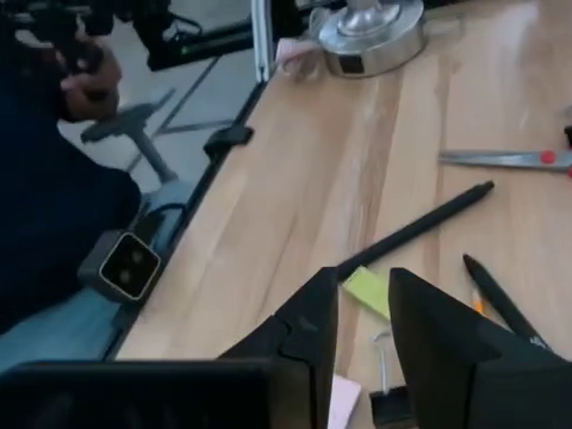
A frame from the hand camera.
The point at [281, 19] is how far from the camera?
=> approx. 54.6 centimetres
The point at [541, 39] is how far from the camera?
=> approx. 35.2 centimetres
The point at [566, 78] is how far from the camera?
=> approx. 30.7 centimetres
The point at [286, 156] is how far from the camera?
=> approx. 39.1 centimetres
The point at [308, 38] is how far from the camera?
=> approx. 47.1 centimetres
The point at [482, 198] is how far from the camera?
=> approx. 26.5 centimetres
